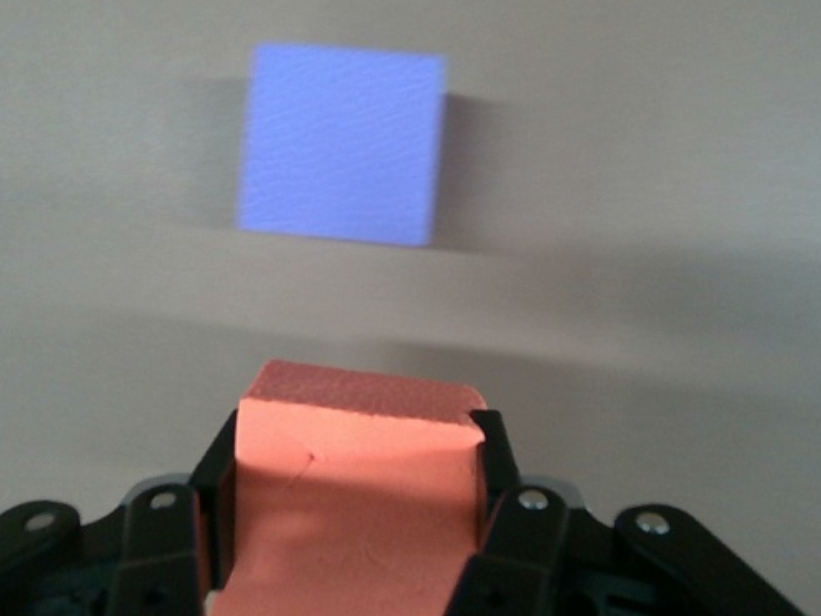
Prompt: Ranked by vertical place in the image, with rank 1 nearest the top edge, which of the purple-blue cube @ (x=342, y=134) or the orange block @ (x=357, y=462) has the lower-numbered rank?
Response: The purple-blue cube

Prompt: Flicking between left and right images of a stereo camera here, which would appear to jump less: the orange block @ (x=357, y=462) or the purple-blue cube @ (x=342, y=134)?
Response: The purple-blue cube

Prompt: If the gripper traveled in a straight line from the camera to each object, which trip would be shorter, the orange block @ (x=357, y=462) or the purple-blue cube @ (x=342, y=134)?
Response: The orange block

